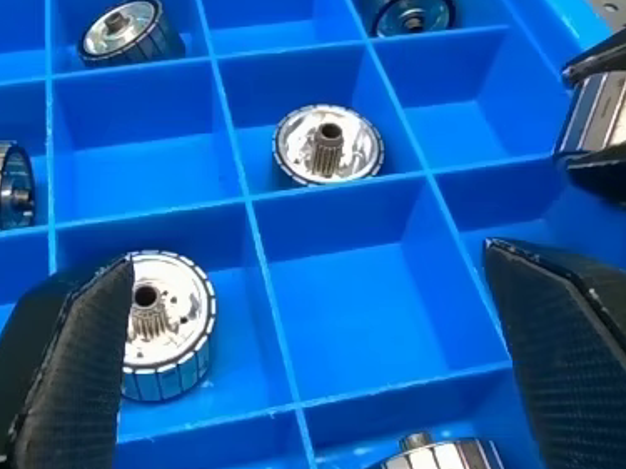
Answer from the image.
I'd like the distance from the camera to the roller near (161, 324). 16.8 centimeters
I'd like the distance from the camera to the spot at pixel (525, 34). 21.4 centimeters
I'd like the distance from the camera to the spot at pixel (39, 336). 7.3 centimeters
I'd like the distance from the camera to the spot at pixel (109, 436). 9.0 centimeters
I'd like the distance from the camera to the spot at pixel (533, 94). 21.4 centimeters
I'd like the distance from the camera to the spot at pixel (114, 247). 17.7 centimeters
